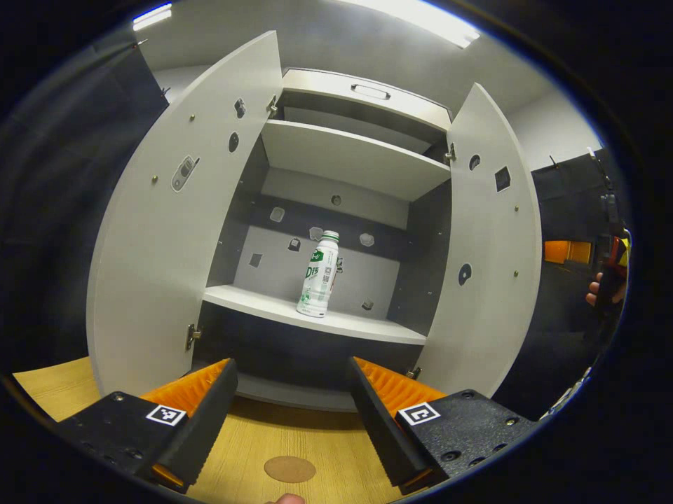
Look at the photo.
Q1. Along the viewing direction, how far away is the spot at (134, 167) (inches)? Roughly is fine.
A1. about 5 in

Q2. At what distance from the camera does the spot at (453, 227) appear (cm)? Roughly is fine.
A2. about 46 cm

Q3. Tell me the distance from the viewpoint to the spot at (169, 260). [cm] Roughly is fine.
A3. about 22 cm

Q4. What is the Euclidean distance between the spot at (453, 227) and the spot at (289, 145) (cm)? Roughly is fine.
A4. about 46 cm

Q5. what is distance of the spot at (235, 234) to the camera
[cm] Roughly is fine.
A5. about 51 cm

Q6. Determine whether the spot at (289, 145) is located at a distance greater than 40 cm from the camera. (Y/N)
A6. Y

